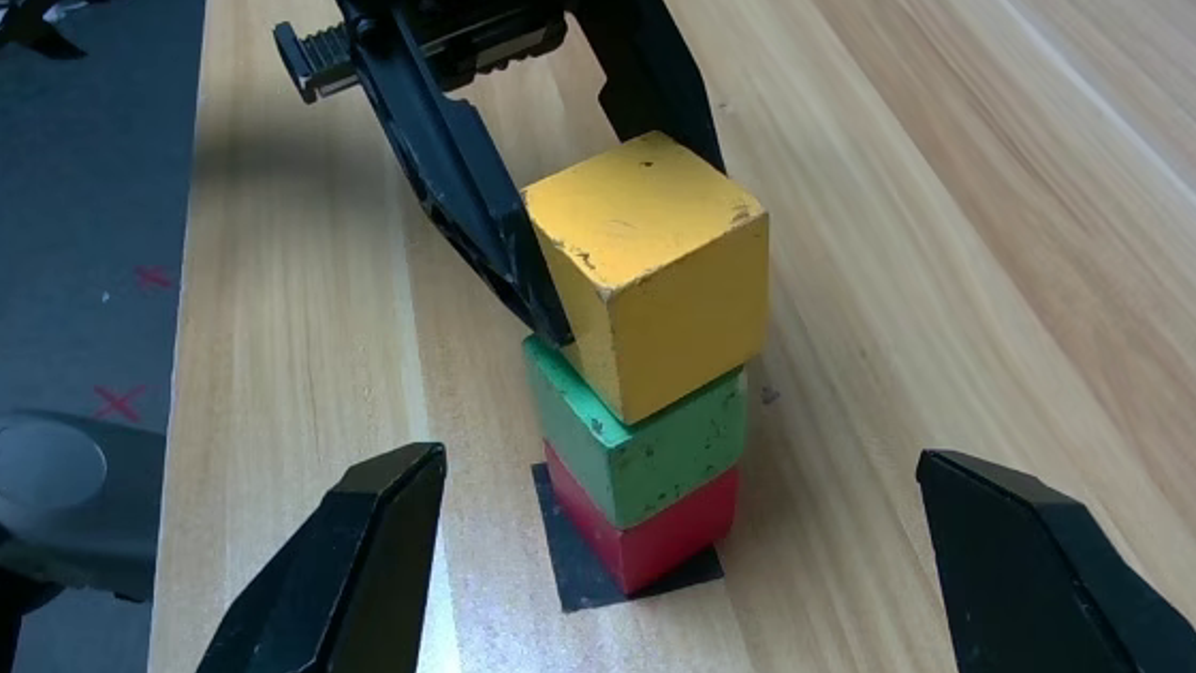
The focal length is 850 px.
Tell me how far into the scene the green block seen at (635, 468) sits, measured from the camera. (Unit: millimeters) Depth: 200 millimeters.
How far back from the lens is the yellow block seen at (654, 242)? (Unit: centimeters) Its depth is about 16.9 centimeters.
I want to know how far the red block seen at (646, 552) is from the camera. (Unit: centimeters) Close to 23.4 centimeters.
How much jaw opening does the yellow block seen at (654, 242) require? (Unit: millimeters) Probably around 46 millimeters.
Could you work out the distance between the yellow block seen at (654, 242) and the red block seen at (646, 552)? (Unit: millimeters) It's about 96 millimeters.
